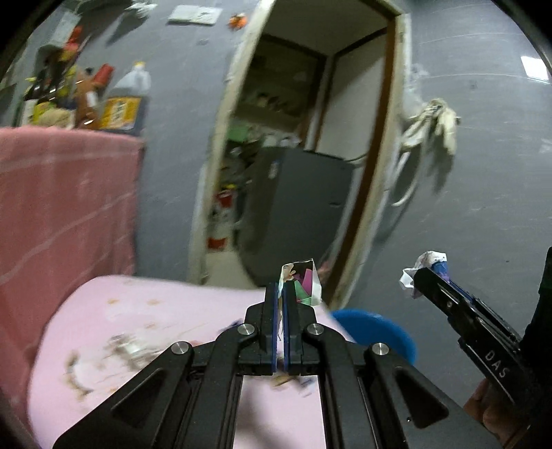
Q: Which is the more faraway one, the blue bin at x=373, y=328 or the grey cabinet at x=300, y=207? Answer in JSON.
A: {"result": "grey cabinet"}
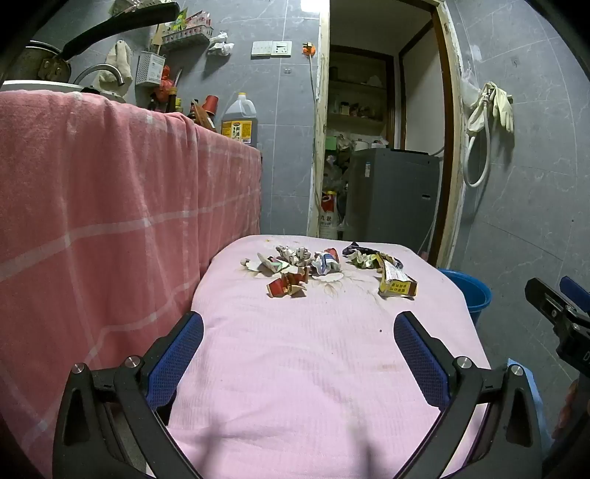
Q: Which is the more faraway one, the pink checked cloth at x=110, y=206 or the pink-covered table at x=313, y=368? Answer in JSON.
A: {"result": "pink-covered table"}
